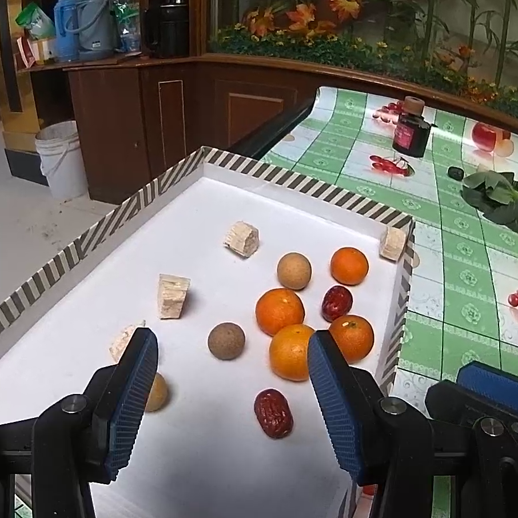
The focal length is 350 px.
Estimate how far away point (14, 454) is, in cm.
6.2
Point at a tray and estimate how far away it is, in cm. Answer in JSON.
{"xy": [230, 516], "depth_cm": 13.9}
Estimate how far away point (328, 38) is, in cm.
111.9
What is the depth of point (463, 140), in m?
0.521
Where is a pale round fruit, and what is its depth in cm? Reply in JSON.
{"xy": [294, 269], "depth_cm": 25.1}
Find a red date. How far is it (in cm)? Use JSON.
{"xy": [271, 408], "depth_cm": 17.7}
